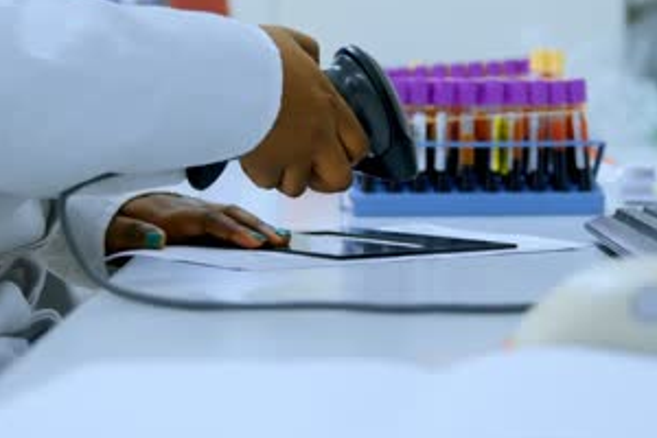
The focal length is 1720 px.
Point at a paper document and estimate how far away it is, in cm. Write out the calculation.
Pixel: (294, 259)
Edges: (110, 259), (588, 246)
Apparent size = √((588 - 110)² + (259 - 246)²) = 478 px
Physical size ≈ 28.5 cm
Depth = focal length · physical size / apparent size = 1720 · 28.5 / 478 = 102.6 cm
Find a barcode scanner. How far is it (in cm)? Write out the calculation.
Pixel: (369, 114)
Edges: (187, 171), (401, 108)
Apparent size = √((401 - 187)² + (171 - 108)²) = 223 px
Physical size ≈ 14.0 cm
Depth = focal length · physical size / apparent size = 1720 · 14.0 / 223 = 108.0 cm
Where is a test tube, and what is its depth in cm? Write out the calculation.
Pixel: (421, 125)
Edges: (417, 79), (423, 189)
Apparent size = √((423 - 417)² + (189 - 79)²) = 110 px
Physical size ≈ 8.6 cm
Depth = focal length · physical size / apparent size = 1720 · 8.6 / 110 = 134.5 cm
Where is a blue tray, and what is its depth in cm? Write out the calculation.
Pixel: (474, 202)
Edges: (344, 202), (603, 202)
Apparent size = 603 - 344 = 259 px
Physical size ≈ 20.2 cm
Depth = focal length · physical size / apparent size = 1720 · 20.2 / 259 = 134.1 cm
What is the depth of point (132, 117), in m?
0.953
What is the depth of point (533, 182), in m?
1.361
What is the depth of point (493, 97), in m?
1.345
